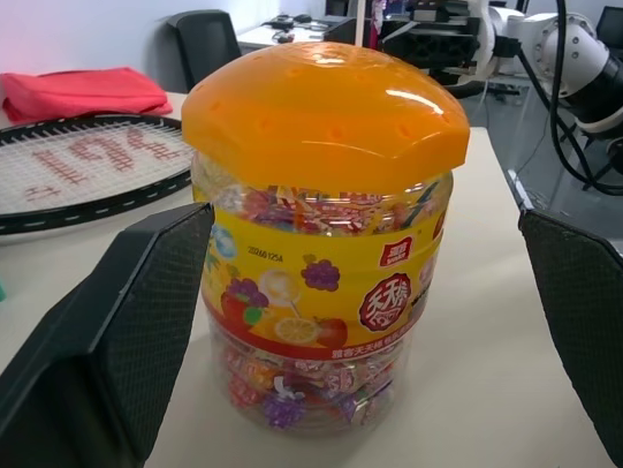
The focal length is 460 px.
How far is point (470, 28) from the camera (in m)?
0.321
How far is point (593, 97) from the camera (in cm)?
38.8
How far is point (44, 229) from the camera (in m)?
0.400
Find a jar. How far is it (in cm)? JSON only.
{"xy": [321, 227], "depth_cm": 17.3}
